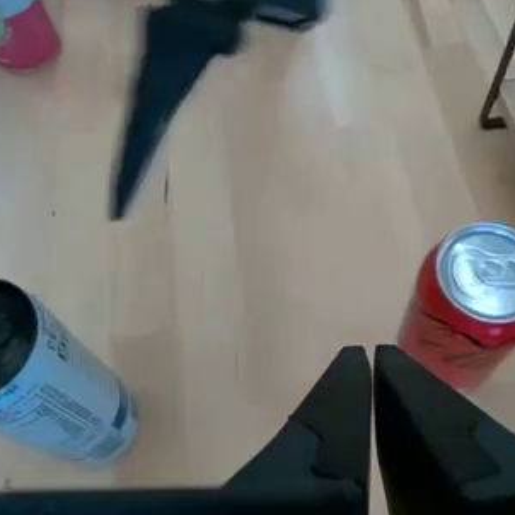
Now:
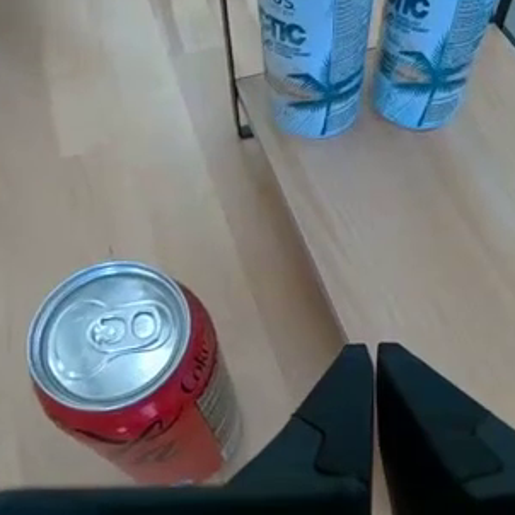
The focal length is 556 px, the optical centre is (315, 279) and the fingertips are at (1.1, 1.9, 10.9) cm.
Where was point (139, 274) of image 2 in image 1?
[506, 235]
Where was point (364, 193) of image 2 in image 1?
out of view
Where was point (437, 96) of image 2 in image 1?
out of view
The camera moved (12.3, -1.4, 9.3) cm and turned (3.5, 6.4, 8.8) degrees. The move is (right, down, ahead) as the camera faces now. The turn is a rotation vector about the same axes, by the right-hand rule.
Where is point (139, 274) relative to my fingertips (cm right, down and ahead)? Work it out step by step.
In image 1: (506, 235)
Lens distortion: small
Without the rotation = (506, 235) rotated by (-3.5, -6.4, -8.8) degrees = (432, 247)
Shift in x = 432 - 139 = 293 px
Pixels from centre = 432 - 315 = 117 px
Depth = (focal length * move right - pixels from centre * move ahead) / shift = (556 * 12.3 - 117 * 9.3) / 293 = (6838.8 - 1088.1) / 293 = 5750.7 / 293 = 19.6 cm
Right of the camera = (x - centre x) * depth / focal length = (139 - 315) * 19.6 / 556 = -6.2 cm
Down from the camera = (y - centre y) * depth / focal length = (274 - 279) * 19.6 / 556 = -0.2 cm
From the fingertips = (right, down, depth) - fingertips = (-6.2, -0.2, 19.6) - (1.1, 1.9, 10.9) = (-7.3, -2.1, 8.7) cm
Between the fingers? no
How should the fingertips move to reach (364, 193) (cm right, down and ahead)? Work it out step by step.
In image 1: out of view, so can't triangulate
Estimated depth ~ 32.2 cm
Right of the camera = (x - centre x) * depth / focal length = (364 - 315) * 32.2 / 556 = 2.8 cm
Down from the camera = (y - centre y) * depth / focal length = (193 - 279) * 32.2 / 556 = -5.0 cm
From the fingertips = (right, down, depth) - fingertips = (2.8, -5.0, 32.2) - (1.1, 1.9, 10.9) = (1.7, -6.9, 21.3) cm
Between the fingers? no
